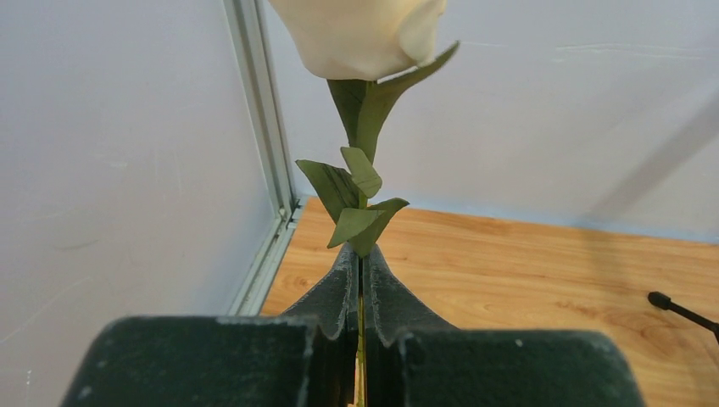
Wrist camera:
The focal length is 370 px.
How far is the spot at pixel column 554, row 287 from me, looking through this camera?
43.9 cm
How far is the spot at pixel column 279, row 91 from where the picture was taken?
46.3 cm
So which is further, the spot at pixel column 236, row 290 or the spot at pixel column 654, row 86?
The spot at pixel column 236, row 290
